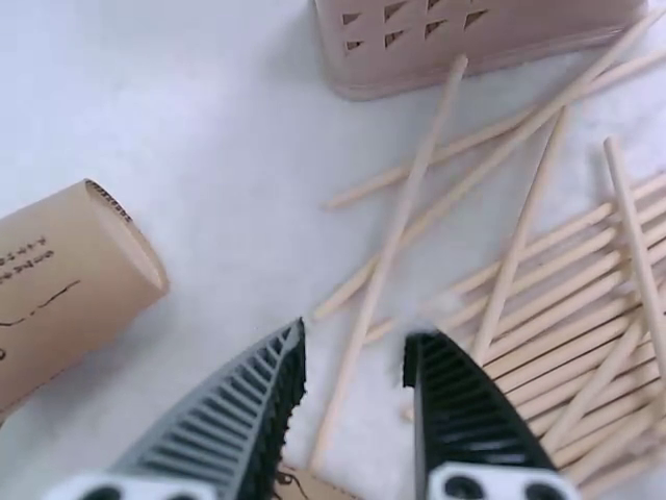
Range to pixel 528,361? 17.6 cm
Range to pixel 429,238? 18.9 cm
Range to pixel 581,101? 19.2 cm
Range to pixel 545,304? 17.8 cm
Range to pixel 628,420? 17.0 cm
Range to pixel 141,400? 18.9 cm
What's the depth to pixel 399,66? 19.1 cm
